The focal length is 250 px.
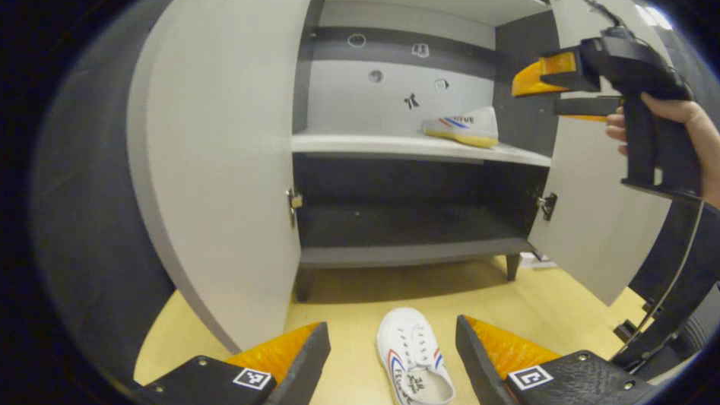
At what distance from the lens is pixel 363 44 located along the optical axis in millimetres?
489

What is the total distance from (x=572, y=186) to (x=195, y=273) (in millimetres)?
521

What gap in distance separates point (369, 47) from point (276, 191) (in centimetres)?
49.3

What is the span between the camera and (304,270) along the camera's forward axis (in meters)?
0.425

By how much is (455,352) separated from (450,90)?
0.677m

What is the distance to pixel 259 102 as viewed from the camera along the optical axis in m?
0.188

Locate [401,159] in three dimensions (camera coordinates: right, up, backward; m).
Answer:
(0.104, 0.127, -0.607)

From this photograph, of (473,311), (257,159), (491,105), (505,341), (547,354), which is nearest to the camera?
(547,354)

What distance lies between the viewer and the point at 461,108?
22.41 inches

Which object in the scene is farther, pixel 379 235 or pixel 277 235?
pixel 379 235

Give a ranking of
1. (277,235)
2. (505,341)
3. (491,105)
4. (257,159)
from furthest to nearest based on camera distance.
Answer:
(491,105) → (277,235) → (257,159) → (505,341)

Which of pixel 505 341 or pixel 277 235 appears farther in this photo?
pixel 277 235

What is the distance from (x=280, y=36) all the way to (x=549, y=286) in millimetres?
731

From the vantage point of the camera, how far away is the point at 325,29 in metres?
0.462

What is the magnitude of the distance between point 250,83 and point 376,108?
1.482 ft

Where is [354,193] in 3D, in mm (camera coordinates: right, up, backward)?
(-14, 27, -630)

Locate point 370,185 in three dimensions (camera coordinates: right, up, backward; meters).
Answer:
(0.027, 0.051, -0.625)

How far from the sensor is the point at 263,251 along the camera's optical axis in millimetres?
223

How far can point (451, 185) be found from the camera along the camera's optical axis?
0.645 m

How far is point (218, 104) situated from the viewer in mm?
119

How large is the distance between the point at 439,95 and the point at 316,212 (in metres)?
0.462

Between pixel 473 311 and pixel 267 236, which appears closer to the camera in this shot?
pixel 267 236

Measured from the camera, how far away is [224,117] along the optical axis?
0.131 m
